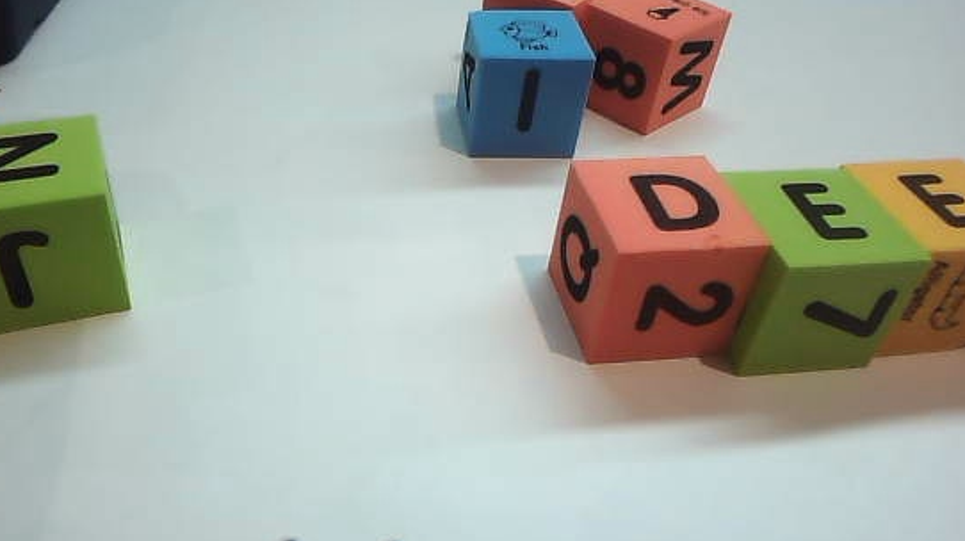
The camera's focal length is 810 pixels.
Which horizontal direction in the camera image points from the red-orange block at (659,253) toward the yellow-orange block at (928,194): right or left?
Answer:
right
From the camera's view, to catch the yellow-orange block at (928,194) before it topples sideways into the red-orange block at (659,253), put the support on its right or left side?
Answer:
left
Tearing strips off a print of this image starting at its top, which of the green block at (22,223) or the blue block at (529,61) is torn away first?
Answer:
the blue block
